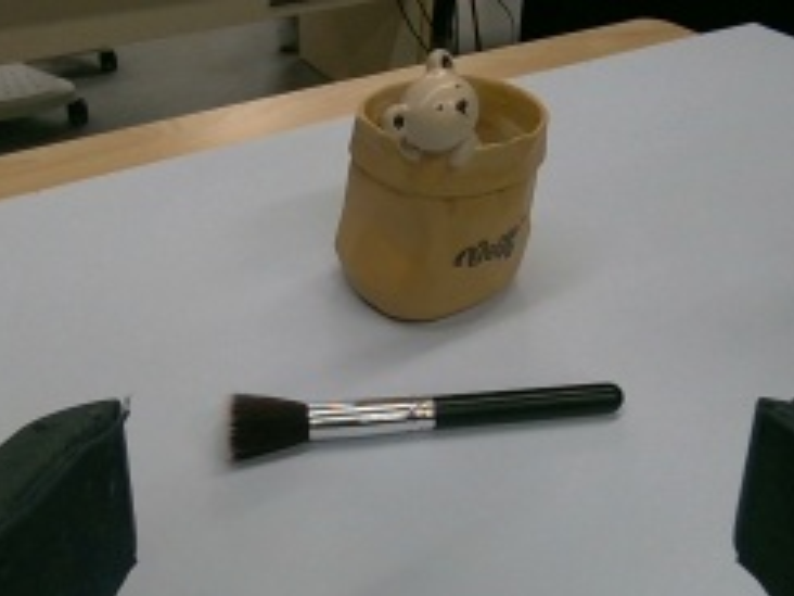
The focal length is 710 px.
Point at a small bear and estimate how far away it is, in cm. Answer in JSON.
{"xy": [431, 122], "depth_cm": 23.6}
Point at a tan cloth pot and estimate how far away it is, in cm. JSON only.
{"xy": [434, 216], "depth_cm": 26.8}
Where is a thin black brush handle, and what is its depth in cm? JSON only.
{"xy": [571, 398], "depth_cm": 26.2}
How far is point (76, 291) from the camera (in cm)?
31.4
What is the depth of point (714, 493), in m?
0.244
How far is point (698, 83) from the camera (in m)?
0.507
